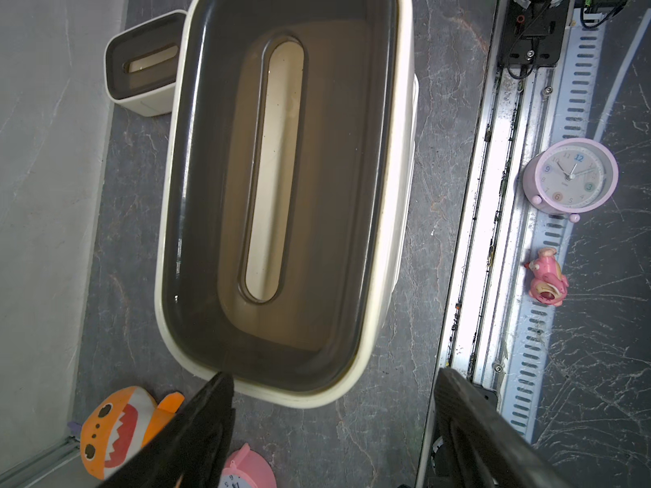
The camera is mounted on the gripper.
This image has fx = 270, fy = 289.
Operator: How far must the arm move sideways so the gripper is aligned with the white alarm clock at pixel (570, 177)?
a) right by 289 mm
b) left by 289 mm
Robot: a) right by 289 mm
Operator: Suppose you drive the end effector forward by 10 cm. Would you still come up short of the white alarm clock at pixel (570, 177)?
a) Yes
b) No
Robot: a) Yes
